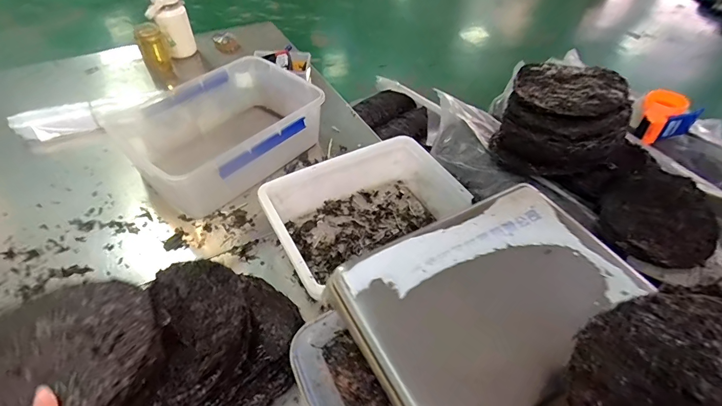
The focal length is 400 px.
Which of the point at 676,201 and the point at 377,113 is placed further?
the point at 377,113

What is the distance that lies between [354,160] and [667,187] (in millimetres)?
578

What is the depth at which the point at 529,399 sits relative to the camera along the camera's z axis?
0.393 meters

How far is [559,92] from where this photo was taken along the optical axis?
0.726 meters

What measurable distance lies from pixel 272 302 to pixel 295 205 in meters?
0.240

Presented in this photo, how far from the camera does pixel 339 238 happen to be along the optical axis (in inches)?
32.25

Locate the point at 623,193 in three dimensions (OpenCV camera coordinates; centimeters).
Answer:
(43.9, -1.6, 66.4)

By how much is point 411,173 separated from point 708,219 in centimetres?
51.6

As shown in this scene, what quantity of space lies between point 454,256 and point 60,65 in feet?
4.592

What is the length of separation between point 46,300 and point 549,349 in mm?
602

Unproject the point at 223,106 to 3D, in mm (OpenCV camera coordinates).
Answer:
(-364, -255, 1048)

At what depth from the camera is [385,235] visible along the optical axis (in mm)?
818

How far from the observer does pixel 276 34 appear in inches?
55.58

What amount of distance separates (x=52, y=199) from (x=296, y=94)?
0.604 metres

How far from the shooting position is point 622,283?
45.9cm

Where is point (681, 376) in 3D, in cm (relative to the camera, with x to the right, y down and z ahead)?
(26.0, 14.1, 32.1)

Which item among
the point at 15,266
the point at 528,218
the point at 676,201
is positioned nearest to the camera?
the point at 528,218

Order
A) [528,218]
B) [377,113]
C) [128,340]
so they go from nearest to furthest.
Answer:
1. [128,340]
2. [528,218]
3. [377,113]

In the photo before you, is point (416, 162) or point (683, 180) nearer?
point (683, 180)

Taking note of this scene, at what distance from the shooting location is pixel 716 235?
0.630 meters

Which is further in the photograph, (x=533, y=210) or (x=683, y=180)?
(x=683, y=180)

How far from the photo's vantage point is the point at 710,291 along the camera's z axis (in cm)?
35.7

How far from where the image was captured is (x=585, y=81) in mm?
735
